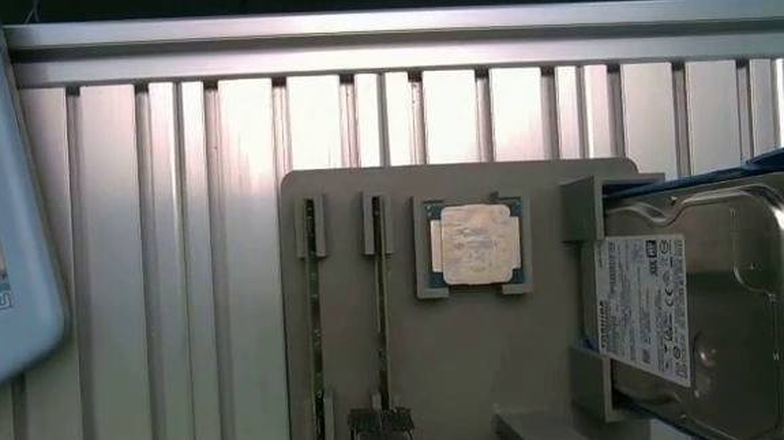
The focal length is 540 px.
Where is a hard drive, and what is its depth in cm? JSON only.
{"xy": [709, 382], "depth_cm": 20.1}
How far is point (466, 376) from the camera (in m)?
0.305
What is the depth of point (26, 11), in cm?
112.9
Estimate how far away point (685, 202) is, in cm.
21.1
